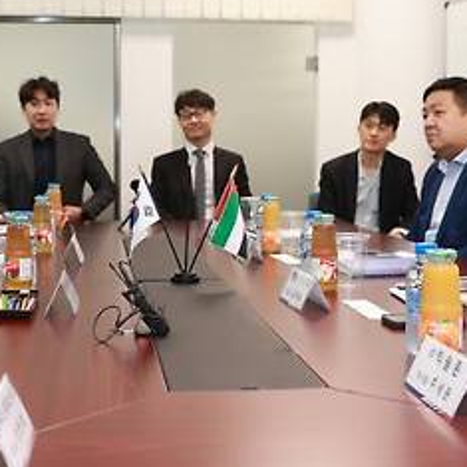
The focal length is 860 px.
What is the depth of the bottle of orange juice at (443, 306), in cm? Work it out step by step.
Endpoints: (442, 249), (442, 343)
True size ≈ 15.0 cm
Size in the image = 343 − 249 = 94 px
Depth = focal length × true size ÷ size in the image = 860 × 15.0 ÷ 94 = 137.2 cm
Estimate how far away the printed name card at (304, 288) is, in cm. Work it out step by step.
Endpoints: (280, 296), (325, 297)
True size ≈ 10.8 cm
Size in the image = √((325 − 280)² + (297 − 296)²) = 45 px
Depth = focal length × true size ÷ size in the image = 860 × 10.8 ÷ 45 = 206.4 cm
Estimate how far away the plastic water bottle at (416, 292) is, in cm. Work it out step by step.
Endpoints: (430, 243), (409, 358)
True size ≈ 20.2 cm
Size in the image = √((430 − 409)² + (358 − 243)²) = 117 px
Depth = focal length × true size ÷ size in the image = 860 × 20.2 ÷ 117 = 148.5 cm
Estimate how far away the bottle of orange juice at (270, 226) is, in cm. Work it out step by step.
Endpoints: (270, 196), (270, 254)
True size ≈ 20.9 cm
Size in the image = 254 − 196 = 58 px
Depth = focal length × true size ÷ size in the image = 860 × 20.9 ÷ 58 = 309.9 cm
